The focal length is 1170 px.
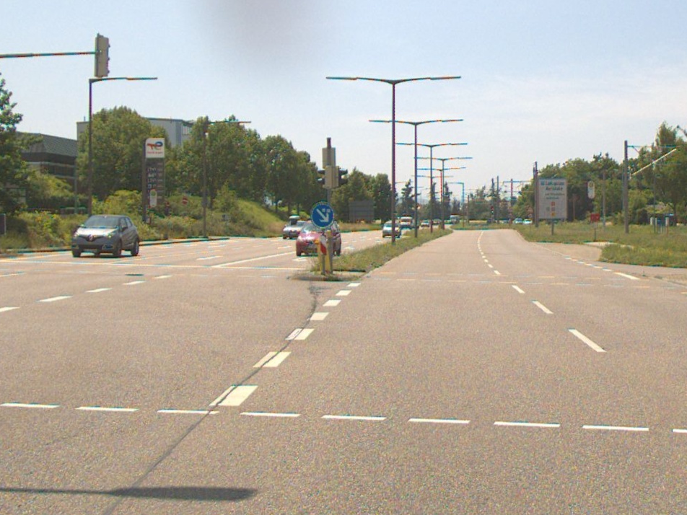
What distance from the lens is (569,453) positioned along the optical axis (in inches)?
304

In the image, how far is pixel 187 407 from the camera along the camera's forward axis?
995 cm

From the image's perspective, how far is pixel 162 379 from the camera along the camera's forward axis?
11.6m

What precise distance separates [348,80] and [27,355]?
51.7 meters

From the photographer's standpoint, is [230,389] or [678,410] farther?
[230,389]

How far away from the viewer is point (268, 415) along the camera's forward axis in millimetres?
9471

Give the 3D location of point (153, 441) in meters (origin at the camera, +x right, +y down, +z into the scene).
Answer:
(-1.33, 1.23, 8.46)

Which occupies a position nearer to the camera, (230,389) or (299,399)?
(299,399)

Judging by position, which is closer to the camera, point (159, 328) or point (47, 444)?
point (47, 444)

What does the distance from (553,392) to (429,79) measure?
54.1 m

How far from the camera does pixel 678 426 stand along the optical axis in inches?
341

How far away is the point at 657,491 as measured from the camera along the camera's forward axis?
21.6ft

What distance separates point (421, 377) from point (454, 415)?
225cm

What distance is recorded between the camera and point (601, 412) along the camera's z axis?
9.33 m

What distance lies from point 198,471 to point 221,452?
0.55 m

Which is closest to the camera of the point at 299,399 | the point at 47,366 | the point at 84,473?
the point at 84,473

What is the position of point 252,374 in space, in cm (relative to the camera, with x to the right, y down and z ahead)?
(-91, 114, 1204)

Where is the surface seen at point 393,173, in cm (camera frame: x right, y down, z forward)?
(274, -438, 6388)

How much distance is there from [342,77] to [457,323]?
47.4 metres

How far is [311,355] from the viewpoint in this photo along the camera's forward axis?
1353cm

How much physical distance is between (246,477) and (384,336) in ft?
29.1

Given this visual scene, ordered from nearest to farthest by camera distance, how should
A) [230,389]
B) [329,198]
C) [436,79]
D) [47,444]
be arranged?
[47,444] → [230,389] → [329,198] → [436,79]

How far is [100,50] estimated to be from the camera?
35.2 metres
